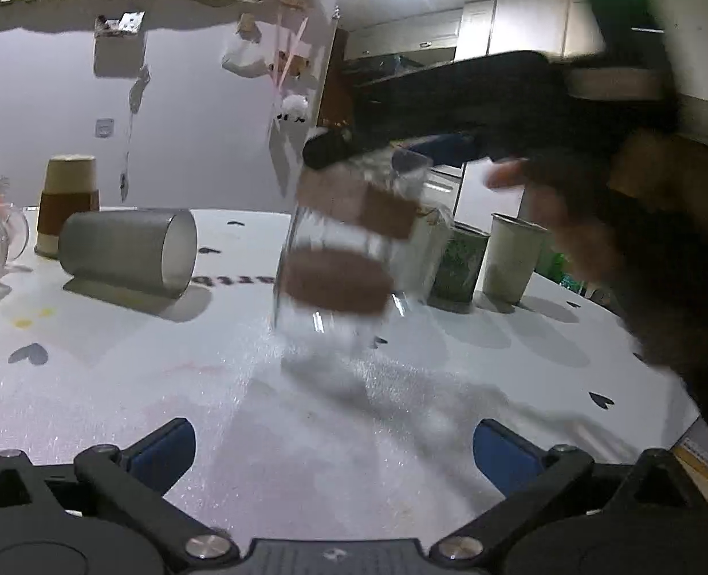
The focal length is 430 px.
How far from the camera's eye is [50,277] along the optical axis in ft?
1.04

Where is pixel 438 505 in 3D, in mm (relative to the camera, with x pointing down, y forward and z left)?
(101, 179, -41)

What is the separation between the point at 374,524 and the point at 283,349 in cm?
15.5

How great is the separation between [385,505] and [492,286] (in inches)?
15.93

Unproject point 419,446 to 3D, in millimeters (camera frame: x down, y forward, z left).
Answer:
(86, 221, -37)

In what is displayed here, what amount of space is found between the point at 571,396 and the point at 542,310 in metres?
0.24

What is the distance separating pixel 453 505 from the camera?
18.0 centimetres

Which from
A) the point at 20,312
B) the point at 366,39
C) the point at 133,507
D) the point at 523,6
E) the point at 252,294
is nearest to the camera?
the point at 133,507

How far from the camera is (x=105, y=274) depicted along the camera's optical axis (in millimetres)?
308

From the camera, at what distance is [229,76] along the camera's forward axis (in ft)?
3.73

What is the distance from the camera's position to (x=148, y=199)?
1.16 metres

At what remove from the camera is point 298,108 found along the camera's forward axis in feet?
4.11

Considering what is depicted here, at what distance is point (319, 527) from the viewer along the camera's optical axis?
0.15m

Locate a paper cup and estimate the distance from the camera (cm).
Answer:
(69, 203), 35.8 cm

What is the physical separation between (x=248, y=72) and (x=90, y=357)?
117.6 centimetres

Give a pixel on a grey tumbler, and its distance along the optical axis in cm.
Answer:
[129,252], 29.5 cm

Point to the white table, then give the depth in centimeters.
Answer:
(164, 392), 21.5 centimeters

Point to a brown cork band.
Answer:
[347,260]

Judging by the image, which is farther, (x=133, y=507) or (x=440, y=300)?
(x=440, y=300)

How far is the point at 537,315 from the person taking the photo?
1.657ft

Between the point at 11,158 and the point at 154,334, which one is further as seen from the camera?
the point at 11,158
